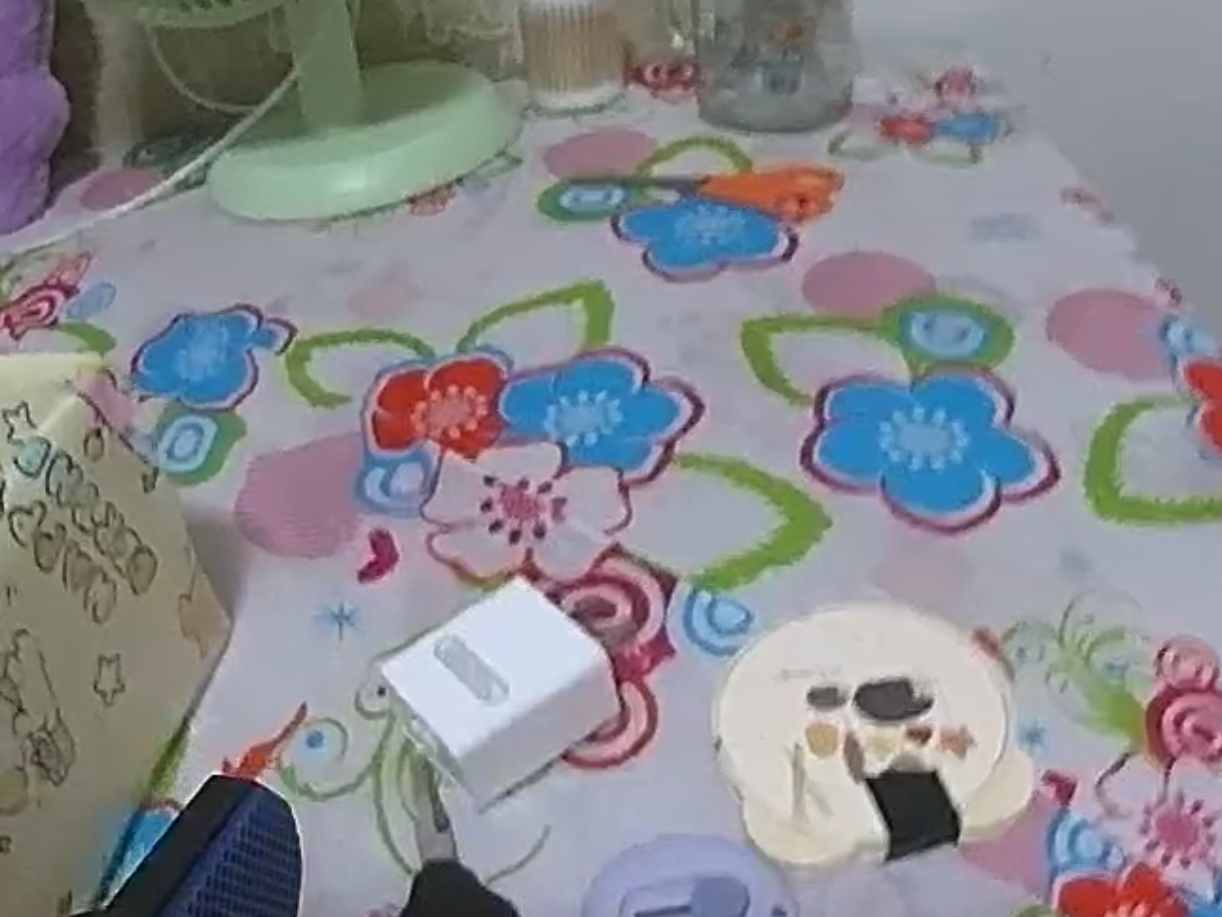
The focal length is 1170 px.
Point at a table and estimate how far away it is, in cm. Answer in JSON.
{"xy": [931, 302], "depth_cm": 44.5}
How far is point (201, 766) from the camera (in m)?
0.275
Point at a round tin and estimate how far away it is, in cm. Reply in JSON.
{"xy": [864, 732], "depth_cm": 27.3}
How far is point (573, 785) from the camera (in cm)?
27.4
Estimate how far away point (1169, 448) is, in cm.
36.9
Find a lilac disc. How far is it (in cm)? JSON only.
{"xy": [686, 916], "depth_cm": 23.4}
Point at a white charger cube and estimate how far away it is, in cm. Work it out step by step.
Position in the image: (506, 690)
Edge pixels: (453, 617), (554, 754)
Span in the image = sqrt((554 - 453)**2 + (754 - 617)**2) = 170 px
Physical span ~ 4.2 cm
Depth = focal length * physical span / span in the image = 1170 * 4.2 / 170 = 28.9 cm
